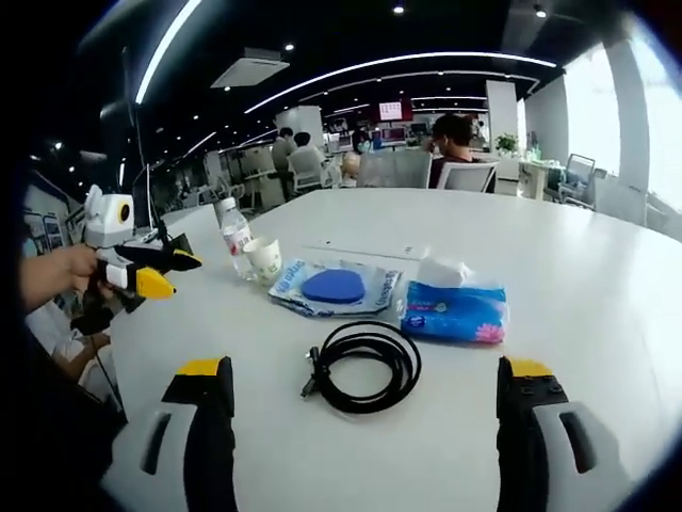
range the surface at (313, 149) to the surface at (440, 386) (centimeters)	316.6
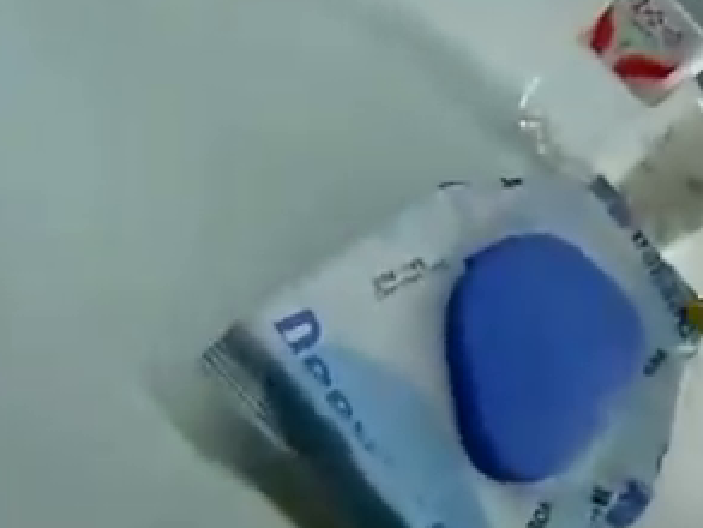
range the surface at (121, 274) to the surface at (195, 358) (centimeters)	3.2
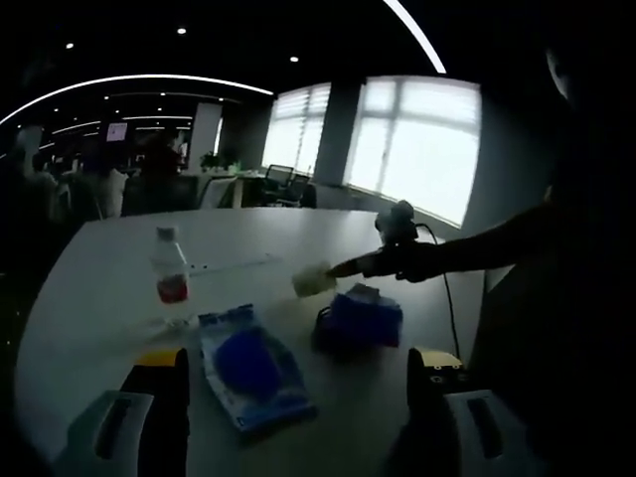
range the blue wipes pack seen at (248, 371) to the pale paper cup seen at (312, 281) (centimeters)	21.6
